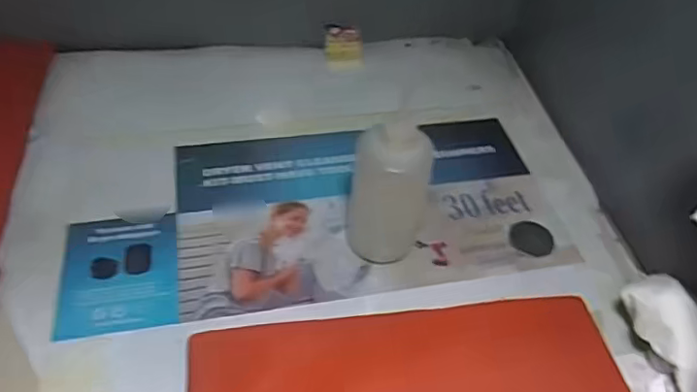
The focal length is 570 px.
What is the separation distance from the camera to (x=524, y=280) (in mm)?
593

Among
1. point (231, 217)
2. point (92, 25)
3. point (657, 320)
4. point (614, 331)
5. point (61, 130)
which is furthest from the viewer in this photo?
point (92, 25)

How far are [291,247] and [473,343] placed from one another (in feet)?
0.69

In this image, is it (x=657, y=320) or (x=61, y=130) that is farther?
(x=61, y=130)

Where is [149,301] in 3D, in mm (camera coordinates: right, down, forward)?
(-196, 103, 555)

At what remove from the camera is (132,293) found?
0.56 m

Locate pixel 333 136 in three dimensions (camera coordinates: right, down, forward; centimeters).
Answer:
(-1.9, -7.7, 72.8)

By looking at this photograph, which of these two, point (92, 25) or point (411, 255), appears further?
point (92, 25)

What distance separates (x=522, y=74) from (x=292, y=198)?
45.2 cm

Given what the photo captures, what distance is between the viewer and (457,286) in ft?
1.90

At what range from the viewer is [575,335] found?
540mm

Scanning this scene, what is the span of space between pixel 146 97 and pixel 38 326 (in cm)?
40.0

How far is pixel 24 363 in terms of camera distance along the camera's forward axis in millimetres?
508

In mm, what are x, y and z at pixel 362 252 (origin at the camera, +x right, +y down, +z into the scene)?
(15, 61, 604)

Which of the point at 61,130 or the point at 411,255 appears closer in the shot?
the point at 411,255

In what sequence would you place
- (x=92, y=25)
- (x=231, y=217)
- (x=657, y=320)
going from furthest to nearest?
1. (x=92, y=25)
2. (x=231, y=217)
3. (x=657, y=320)

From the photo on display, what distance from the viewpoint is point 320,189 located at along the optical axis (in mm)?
682

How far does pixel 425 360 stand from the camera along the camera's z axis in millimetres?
513

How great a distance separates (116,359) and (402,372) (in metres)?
0.25

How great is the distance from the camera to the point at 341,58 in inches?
33.84

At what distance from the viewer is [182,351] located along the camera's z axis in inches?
20.02

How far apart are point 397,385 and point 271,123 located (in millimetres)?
563

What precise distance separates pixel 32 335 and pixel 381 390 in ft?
1.05
